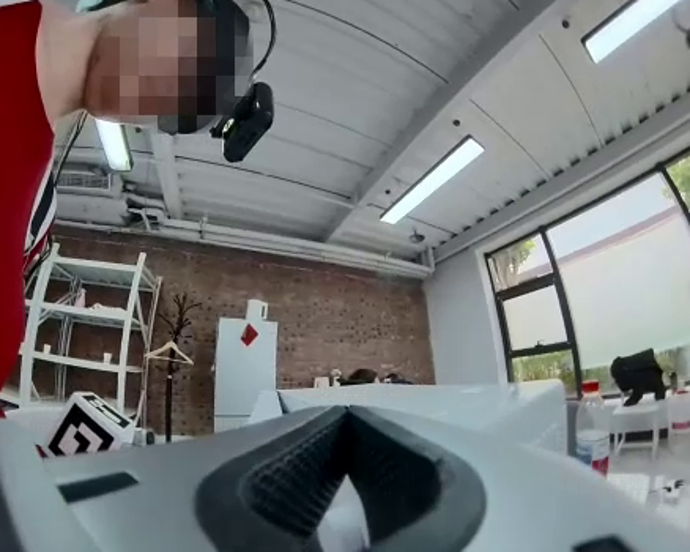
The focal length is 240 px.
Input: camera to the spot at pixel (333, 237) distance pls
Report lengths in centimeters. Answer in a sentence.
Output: The estimated depth of the spot at pixel (333, 237) from the camera is 288 centimeters.
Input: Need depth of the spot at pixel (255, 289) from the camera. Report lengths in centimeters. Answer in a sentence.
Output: Relative to the camera, the spot at pixel (255, 289) sits at a depth of 265 centimeters.
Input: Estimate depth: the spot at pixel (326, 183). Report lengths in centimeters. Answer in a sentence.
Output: The camera depth at the spot at pixel (326, 183) is 230 centimeters.
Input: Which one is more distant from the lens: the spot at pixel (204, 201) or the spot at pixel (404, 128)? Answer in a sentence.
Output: Between the spot at pixel (204, 201) and the spot at pixel (404, 128), the one lying at greater depth is the spot at pixel (204, 201).
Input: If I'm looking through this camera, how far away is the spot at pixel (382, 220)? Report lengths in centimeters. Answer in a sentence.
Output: The camera sees the spot at pixel (382, 220) at a depth of 229 centimeters.
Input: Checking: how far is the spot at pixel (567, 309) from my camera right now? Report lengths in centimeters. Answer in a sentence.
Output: The spot at pixel (567, 309) lies at roughly 204 centimeters from the camera.
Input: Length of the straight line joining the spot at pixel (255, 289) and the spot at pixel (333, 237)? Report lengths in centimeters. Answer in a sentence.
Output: As the crow flies, the spot at pixel (255, 289) to the spot at pixel (333, 237) is 110 centimeters.
